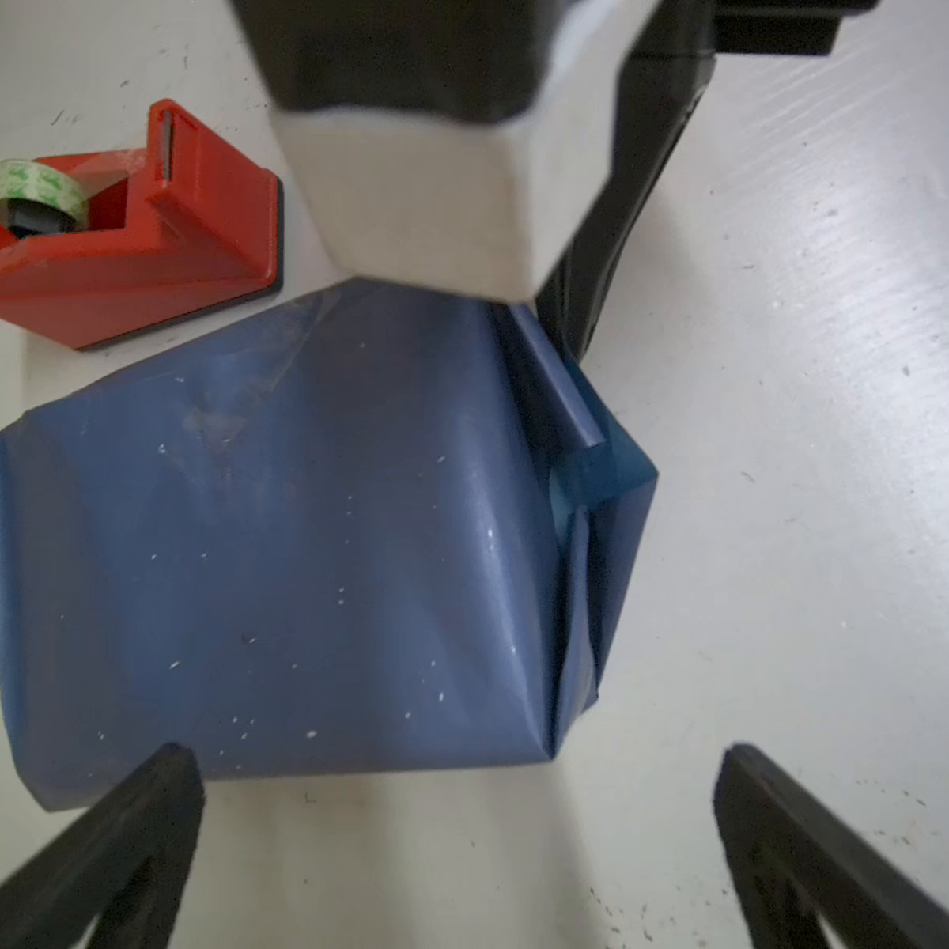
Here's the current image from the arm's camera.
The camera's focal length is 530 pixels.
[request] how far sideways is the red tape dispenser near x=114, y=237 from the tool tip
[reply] Probably 155 millimeters to the left.
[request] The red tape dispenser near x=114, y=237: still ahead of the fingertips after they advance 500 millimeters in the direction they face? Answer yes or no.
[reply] No
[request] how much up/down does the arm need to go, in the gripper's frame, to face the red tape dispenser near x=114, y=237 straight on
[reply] 69 millimeters up in the wrist view.
